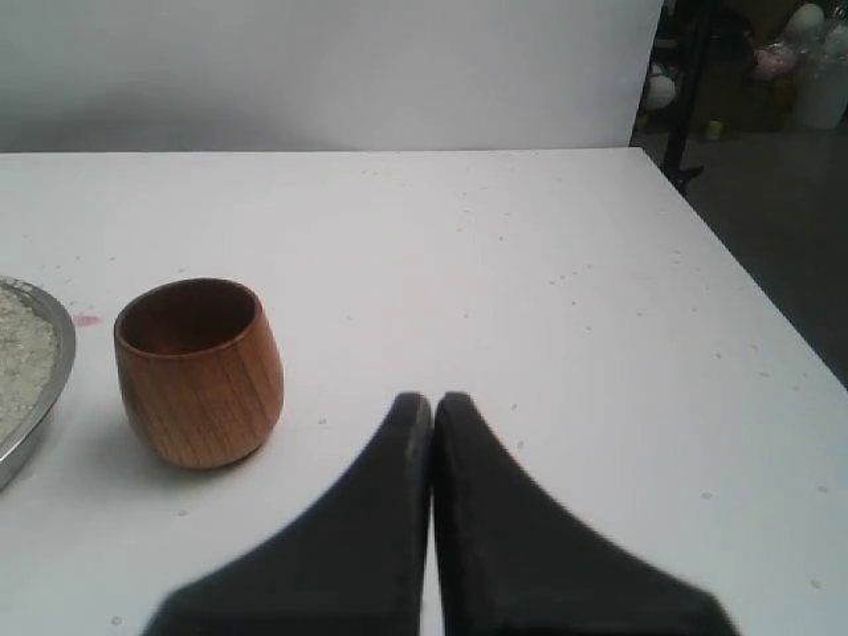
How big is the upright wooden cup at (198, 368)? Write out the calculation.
Physical span ≈ 9.6 cm
Opposite edges: (177, 281), (223, 466)
Span in the image = sqrt((223 - 177)^2 + (466 - 281)^2) = 191 px
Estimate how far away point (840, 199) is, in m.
2.176
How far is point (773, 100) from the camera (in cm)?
274.4
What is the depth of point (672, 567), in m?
0.294
